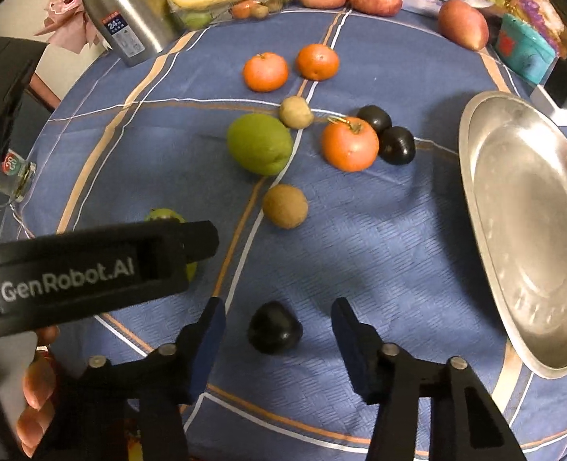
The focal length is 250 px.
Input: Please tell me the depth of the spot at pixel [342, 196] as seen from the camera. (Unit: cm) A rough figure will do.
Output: 15 cm
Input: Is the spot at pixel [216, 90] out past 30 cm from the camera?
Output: no
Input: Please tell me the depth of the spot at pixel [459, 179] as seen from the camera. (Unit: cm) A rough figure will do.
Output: 14 cm
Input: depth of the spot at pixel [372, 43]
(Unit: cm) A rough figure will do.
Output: 20 cm
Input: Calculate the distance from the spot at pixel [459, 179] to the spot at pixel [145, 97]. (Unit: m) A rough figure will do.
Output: 0.33 m
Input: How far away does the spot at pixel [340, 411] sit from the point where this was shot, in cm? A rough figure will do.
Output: 11 cm
